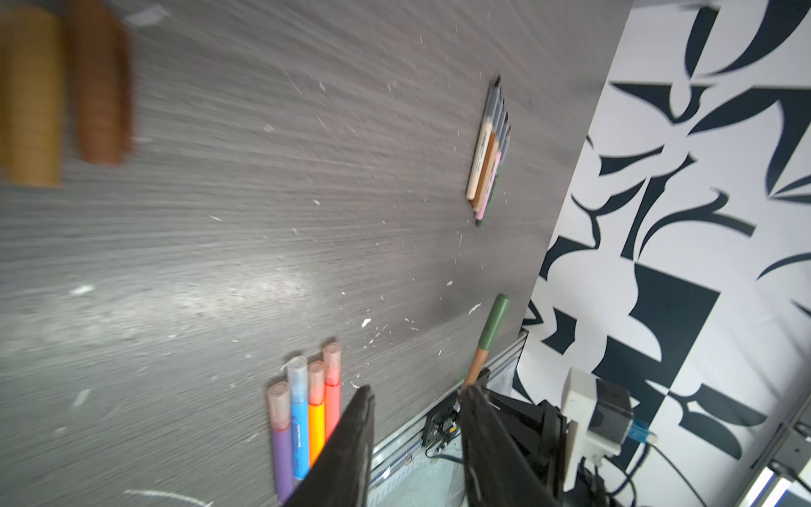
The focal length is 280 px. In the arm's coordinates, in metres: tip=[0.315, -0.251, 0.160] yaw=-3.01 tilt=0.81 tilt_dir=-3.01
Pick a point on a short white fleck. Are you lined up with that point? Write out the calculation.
Short white fleck: pixel (83, 289)
Spot straight below the gripper: (252, 254)
Offset right in the image ~ -0.072 m
Offset up in the image ~ 0.011 m, after correcting for the viewing angle (in raw pixels, the point is below the landing spot)
Image right, in the arm's axes = (cos(yaw), sin(yaw)) = (cos(-3.01), sin(-3.01)) = (-0.991, -0.131)
Image up, in the arm's axes = (-sin(yaw), cos(yaw)) = (0.131, -0.991)
Move = offset right * image right + offset up * image up = -0.072 * (-0.991, -0.131) + 0.011 * (0.131, -0.991) = (0.073, -0.001) m
New position = tip + move = (0.315, -0.251) + (0.073, -0.001) = (0.388, -0.252) m
Distance to move = sqrt(0.073**2 + (-0.001)**2) = 0.073 m
Lined up (within 0.02 m)? 0.073 >= 0.02, so no
